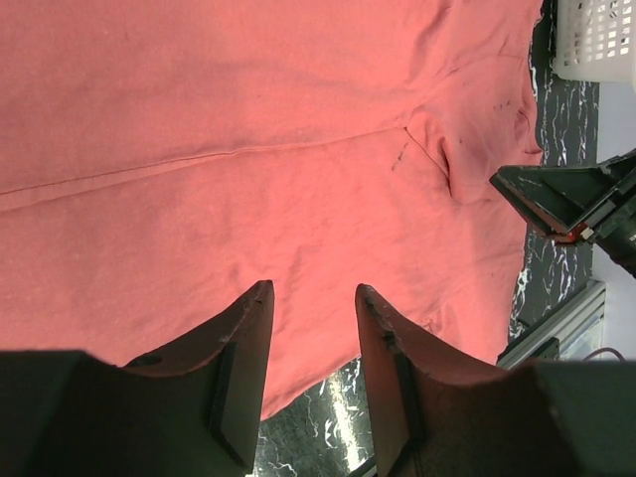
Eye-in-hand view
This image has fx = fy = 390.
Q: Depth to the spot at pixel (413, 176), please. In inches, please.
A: 15.6 in.
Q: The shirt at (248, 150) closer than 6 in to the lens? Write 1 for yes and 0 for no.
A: 0
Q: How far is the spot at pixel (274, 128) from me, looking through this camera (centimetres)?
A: 29.7 cm.
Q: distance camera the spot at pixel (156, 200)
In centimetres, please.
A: 25.8 cm.
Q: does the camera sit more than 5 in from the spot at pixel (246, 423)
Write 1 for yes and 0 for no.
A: 0
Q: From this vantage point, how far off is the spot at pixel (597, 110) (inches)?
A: 25.0 in.
